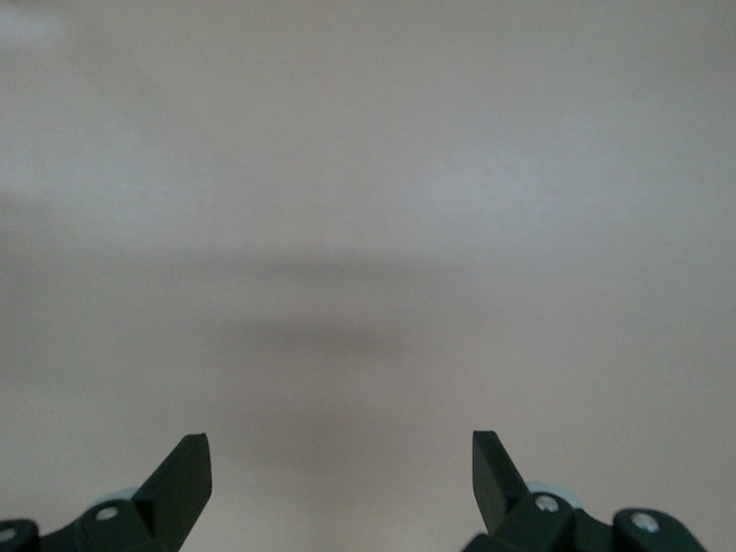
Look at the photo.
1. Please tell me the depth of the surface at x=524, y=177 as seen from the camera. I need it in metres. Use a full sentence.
The camera is separated from the surface at x=524, y=177 by 0.536 m.
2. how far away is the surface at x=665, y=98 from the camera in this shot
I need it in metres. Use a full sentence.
Measured from the camera, the surface at x=665, y=98 is 0.503 m away.
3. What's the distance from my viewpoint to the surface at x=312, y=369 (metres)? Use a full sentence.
The depth of the surface at x=312, y=369 is 0.604 m.
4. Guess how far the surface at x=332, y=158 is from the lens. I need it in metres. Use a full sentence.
The z-distance from the camera to the surface at x=332, y=158 is 0.563 m.
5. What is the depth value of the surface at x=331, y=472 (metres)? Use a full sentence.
The distance from the camera to the surface at x=331, y=472 is 0.620 m.
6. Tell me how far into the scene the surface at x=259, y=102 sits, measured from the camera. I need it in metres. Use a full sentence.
Relative to the camera, the surface at x=259, y=102 sits at a depth of 0.565 m.
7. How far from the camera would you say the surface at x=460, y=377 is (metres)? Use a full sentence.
The surface at x=460, y=377 sits 0.579 m from the camera.
